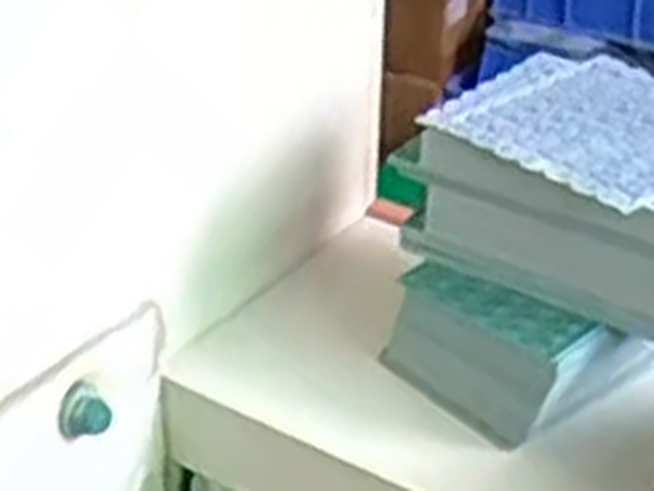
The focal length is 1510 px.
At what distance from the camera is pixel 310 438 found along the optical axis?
0.68 meters

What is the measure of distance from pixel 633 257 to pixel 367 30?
219 mm

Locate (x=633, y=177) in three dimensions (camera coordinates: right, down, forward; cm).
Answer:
(12.5, -2.8, 61.6)

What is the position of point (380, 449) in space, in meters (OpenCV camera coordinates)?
(0.024, 0.091, 0.671)

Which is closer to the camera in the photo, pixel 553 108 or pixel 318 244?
pixel 553 108

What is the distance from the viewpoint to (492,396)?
26.22 inches

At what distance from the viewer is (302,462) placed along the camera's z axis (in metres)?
0.68

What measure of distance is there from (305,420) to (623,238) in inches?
6.64

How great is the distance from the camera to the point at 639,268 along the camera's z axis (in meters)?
0.63

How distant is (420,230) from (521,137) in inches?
2.64

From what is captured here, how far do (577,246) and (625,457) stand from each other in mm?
94

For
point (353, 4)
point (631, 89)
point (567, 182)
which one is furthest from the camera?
point (353, 4)

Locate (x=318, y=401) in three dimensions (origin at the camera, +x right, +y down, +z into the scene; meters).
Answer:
(-0.004, 0.073, 0.703)

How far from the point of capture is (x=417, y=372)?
703 millimetres

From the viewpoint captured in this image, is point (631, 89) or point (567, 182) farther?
point (631, 89)

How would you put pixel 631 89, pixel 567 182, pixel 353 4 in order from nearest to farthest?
pixel 567 182 < pixel 631 89 < pixel 353 4

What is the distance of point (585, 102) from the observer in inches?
26.52

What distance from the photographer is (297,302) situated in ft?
2.55

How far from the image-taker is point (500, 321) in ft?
2.13

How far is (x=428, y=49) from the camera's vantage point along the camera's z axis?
9.413ft

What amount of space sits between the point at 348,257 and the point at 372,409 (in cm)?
14.2

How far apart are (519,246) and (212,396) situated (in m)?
0.16

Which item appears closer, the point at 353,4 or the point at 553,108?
the point at 553,108
